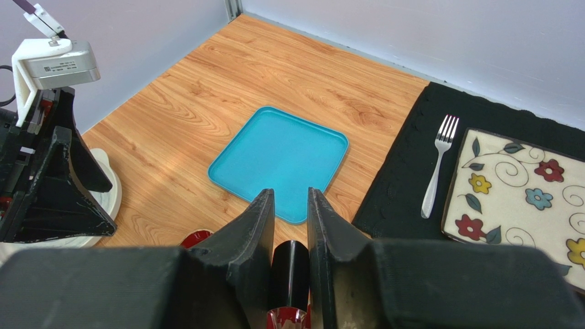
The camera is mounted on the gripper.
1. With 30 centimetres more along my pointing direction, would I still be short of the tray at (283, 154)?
no
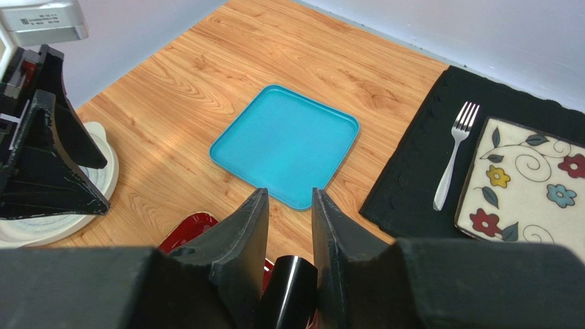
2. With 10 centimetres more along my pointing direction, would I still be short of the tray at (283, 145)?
yes
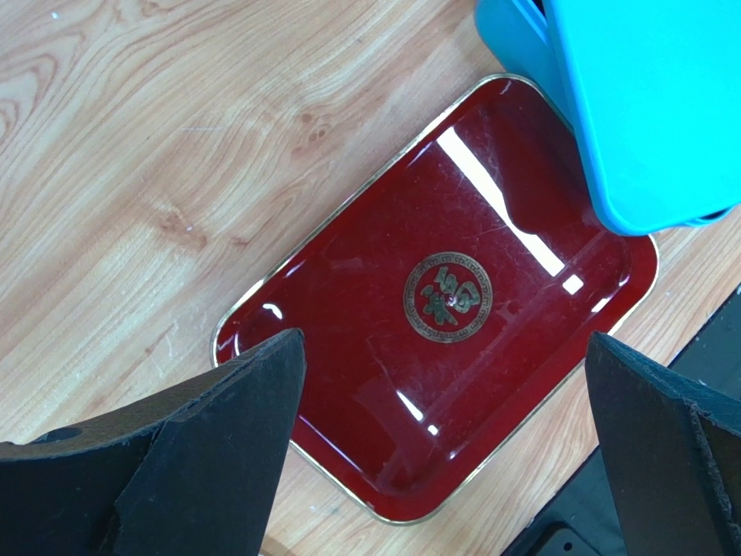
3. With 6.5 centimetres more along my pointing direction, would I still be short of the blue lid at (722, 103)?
yes
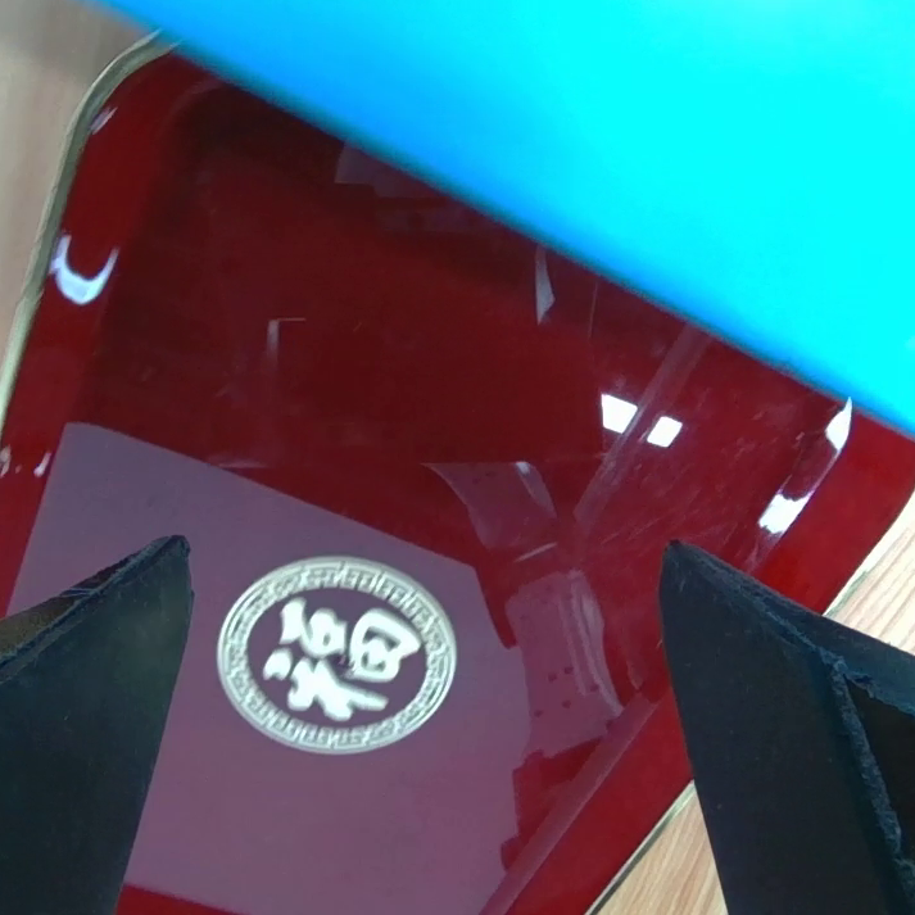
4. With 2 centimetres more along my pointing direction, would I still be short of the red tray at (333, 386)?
yes
